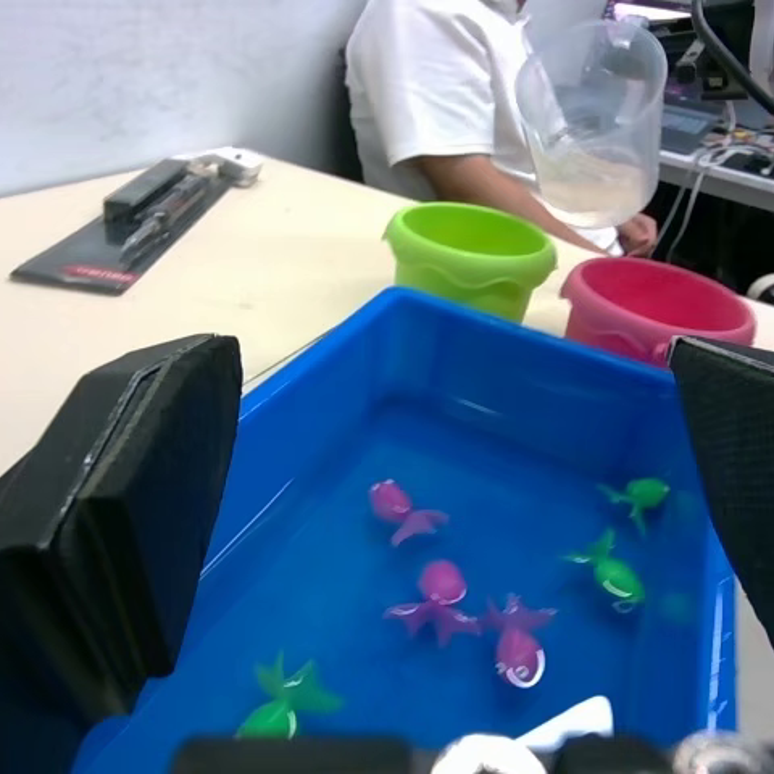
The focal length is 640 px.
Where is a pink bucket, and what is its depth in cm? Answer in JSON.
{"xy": [668, 307], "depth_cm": 42.2}
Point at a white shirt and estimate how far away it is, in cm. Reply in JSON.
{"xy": [432, 63], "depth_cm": 85.3}
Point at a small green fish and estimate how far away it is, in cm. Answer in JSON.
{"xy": [644, 492], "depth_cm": 31.5}
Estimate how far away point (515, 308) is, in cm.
40.8
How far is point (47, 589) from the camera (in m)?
0.056
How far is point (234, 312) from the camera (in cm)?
47.7
